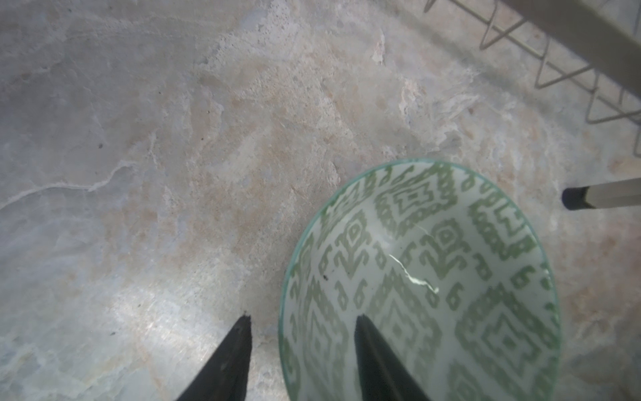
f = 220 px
Operator: What's the depth of the green-grey patterned bowl seen at [433, 278] in this frame?
A) 138 mm B) 277 mm
Robot: A)
Operator: If you measured from the camera, would pixel [117, 157] or pixel [482, 54] be closer?
A) pixel [117, 157] B) pixel [482, 54]
Robot: A)
Operator: Do you think pixel [522, 136] or pixel [103, 234] is closer to the camera?
A) pixel [522, 136] B) pixel [103, 234]
Robot: B)
